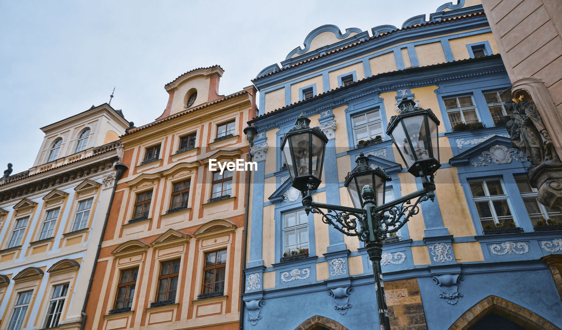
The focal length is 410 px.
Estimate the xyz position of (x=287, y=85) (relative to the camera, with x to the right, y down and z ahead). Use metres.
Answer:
(0.26, -3.29, 17.00)

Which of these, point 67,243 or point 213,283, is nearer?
point 213,283

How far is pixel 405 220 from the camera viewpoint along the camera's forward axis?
565 centimetres

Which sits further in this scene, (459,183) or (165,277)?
(165,277)

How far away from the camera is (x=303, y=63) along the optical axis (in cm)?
1681

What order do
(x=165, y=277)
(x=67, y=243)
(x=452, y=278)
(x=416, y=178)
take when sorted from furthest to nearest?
(x=67, y=243) > (x=165, y=277) > (x=416, y=178) > (x=452, y=278)

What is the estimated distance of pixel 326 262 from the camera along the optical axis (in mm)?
11938

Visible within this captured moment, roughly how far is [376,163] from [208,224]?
21.0 ft

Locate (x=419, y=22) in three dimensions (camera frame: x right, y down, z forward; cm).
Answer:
(531, -545, 1567)

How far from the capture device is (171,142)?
18547 millimetres

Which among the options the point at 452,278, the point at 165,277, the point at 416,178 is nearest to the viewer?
the point at 452,278

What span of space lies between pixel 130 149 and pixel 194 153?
416 centimetres

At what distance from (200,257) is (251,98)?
688 centimetres

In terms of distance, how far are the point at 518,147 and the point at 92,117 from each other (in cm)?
2164

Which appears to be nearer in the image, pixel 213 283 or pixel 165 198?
pixel 213 283

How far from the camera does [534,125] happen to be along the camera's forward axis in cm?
702

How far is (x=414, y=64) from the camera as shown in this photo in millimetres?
14500

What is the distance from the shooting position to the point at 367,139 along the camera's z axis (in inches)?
543

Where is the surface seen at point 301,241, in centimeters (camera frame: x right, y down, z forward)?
(66, 242, 1294)

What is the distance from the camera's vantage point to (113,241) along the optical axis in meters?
16.8

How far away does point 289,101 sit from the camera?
650 inches

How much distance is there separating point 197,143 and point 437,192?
403 inches

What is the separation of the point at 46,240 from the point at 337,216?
56.1 ft
